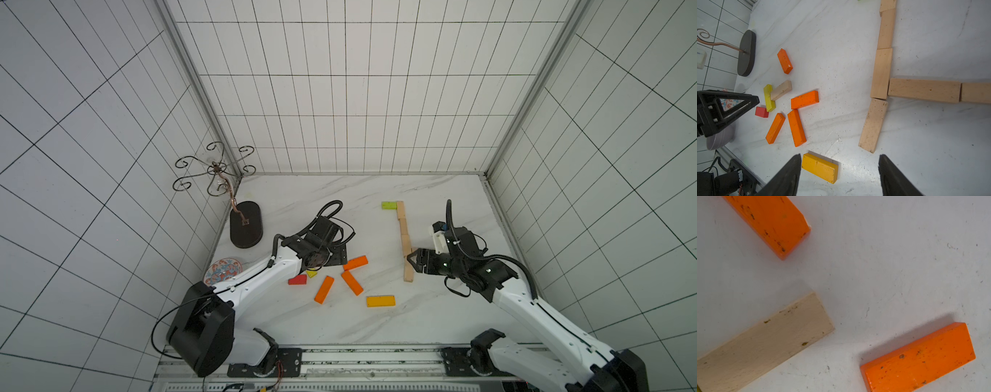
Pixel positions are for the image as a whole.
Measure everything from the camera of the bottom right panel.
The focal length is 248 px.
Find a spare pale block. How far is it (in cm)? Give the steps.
Position in the image: (762, 348)
Opposite edges: (699, 386), (824, 308)
Apparent size = √((824 - 699)² + (386 - 308)²) = 147 px
Real size ≈ 8.8 cm
Distance from the camera = focal length × real size / apparent size = 248 × 8.8 / 147 = 14.8 cm
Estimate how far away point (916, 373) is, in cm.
18.4
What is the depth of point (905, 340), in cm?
19.6
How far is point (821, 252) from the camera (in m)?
0.178
